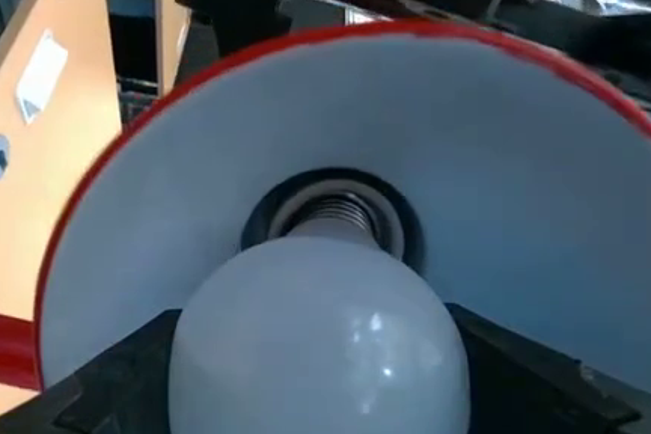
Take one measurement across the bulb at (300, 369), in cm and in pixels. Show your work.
Actual size: about 5.2 cm
Edges: (171, 369), (467, 369)
Size in pixels = 467 - 171 = 296 px
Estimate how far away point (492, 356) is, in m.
0.082
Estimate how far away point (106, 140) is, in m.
1.445
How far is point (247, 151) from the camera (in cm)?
11.2
